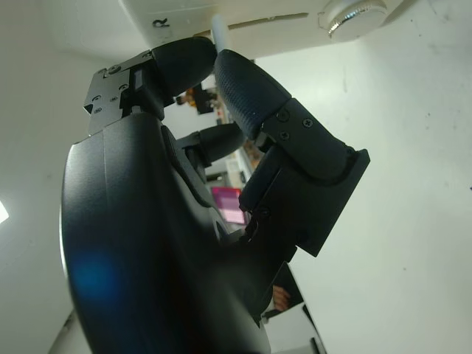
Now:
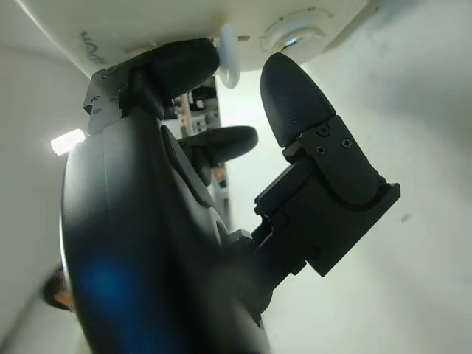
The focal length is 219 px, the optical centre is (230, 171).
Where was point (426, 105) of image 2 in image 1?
out of view
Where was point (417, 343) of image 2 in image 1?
out of view
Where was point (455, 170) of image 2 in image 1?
out of view
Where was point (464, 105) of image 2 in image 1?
out of view
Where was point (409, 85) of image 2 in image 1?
out of view
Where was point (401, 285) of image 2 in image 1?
out of view
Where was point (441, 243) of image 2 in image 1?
out of view
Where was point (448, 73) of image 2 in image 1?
out of view
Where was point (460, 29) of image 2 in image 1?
out of view
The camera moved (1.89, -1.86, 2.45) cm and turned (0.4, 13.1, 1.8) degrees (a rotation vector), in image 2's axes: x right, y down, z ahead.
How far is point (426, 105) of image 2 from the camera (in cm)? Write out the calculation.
In image 1: out of view, so can't triangulate
Depth by eye ≈ 9.1 cm
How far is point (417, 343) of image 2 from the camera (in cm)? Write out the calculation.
In image 1: out of view, so can't triangulate
Depth by eye ≈ 12.5 cm
